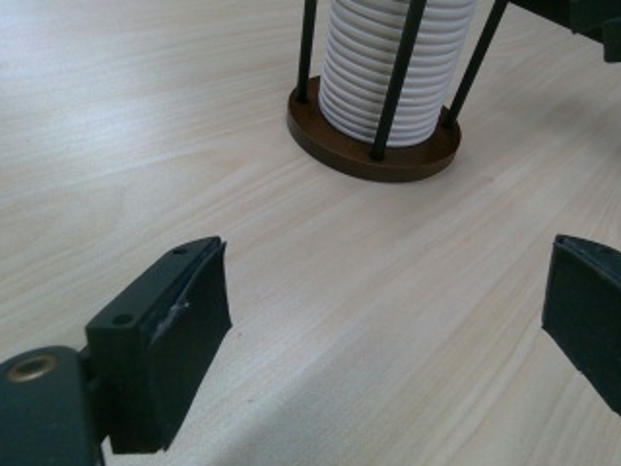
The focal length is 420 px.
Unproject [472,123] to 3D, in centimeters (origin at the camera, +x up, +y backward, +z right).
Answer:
(7.8, -29.0, 11.5)

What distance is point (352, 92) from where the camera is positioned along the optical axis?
0.216m

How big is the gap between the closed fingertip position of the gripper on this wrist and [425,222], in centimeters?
10.7

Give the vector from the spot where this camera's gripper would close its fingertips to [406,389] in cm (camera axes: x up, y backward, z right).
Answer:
(-4.9, -3.6, 1.5)

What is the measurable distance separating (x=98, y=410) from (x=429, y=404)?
0.112 meters

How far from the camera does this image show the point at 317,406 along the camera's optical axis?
14.1 cm

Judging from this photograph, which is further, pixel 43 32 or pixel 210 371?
pixel 43 32

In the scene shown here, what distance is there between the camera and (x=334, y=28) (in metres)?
0.209

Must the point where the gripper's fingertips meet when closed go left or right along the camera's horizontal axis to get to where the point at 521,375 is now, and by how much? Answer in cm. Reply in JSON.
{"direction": "right", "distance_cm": 6.3}

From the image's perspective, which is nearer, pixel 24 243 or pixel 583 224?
pixel 24 243

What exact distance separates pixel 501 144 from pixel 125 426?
0.277 m

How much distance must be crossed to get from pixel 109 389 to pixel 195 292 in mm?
22

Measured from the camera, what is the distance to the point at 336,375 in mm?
149

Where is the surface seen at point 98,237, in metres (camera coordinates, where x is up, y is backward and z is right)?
(-0.002, -0.177, -0.085)

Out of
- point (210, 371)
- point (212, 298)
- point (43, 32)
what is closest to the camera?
point (212, 298)

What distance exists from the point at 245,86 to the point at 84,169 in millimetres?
117

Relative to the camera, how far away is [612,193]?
256mm

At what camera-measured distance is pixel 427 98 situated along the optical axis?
21.6 cm

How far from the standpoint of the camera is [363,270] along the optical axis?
0.602 feet

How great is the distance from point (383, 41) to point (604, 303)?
15.7 centimetres

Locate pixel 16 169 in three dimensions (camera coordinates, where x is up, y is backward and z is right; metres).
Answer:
(0.028, -0.197, -0.130)

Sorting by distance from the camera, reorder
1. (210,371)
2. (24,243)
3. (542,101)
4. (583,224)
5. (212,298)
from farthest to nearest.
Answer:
(542,101) > (583,224) > (24,243) > (210,371) > (212,298)

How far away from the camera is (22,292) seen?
0.156 meters

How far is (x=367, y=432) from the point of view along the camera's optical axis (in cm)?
13.7

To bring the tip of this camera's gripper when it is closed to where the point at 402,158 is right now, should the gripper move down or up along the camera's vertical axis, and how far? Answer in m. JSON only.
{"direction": "up", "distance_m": 0.048}

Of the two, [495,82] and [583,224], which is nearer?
[583,224]

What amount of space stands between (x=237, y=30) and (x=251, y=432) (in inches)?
11.94
